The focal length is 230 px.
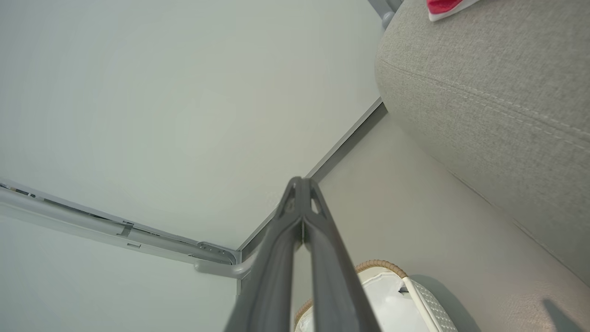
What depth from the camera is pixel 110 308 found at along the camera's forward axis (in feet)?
1.728

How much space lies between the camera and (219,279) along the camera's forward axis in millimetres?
772

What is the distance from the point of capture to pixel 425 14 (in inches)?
10.01

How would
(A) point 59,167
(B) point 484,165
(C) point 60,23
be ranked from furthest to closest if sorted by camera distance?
(A) point 59,167
(C) point 60,23
(B) point 484,165

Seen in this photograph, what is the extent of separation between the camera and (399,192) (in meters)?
0.567

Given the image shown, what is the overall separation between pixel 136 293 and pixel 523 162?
2.646ft

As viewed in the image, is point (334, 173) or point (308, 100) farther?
point (334, 173)

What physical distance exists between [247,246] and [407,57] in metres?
0.912

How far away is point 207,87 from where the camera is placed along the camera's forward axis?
0.563m

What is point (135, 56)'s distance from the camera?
0.491m

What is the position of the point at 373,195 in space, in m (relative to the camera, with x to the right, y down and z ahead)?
(0.216, 0.083, 0.625)

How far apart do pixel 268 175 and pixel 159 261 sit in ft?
1.397

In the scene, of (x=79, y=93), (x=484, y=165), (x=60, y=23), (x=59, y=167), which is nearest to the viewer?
(x=484, y=165)

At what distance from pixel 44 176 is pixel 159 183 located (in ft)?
0.966

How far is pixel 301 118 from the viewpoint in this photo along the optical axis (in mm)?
660

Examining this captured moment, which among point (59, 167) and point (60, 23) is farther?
point (59, 167)

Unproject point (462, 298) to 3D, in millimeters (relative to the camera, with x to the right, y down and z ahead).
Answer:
(289, 231, 380)

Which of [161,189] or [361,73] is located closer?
[361,73]

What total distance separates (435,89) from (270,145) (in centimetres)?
50.9

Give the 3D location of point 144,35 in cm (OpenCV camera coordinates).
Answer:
(-32.4, -28.0, 47.2)

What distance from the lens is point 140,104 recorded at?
0.550m

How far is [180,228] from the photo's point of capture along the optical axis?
81.1 cm

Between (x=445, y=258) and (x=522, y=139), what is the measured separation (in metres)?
0.353
